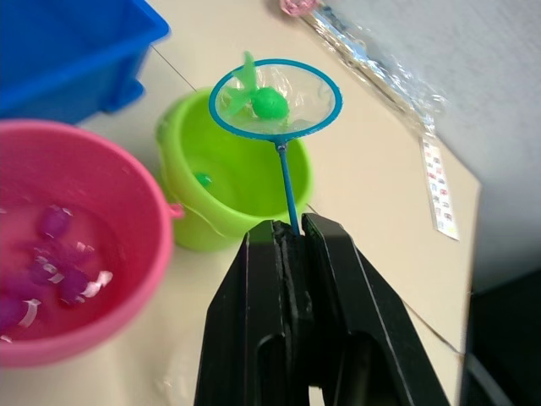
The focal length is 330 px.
Does the spot at pixel (249, 111) sit beyond the 40 centimeters mark from the camera?
Answer:
No
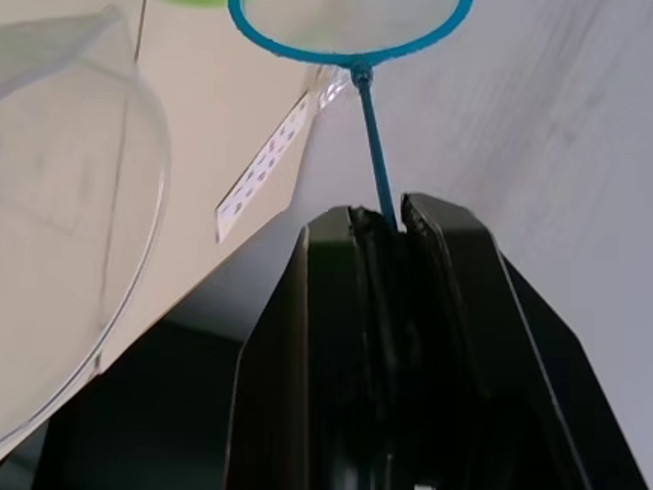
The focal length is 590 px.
Does the spot at pixel (298, 89) sit beyond the 100 centimeters mark from the camera?
Answer:
No
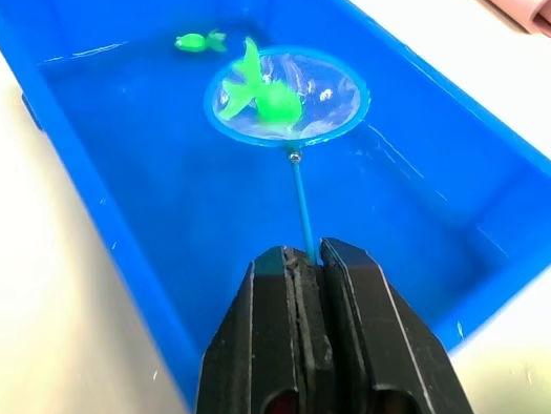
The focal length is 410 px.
Does the spot at pixel (347, 334) sit beyond the 3 centimeters mark from the camera?
Answer:
Yes
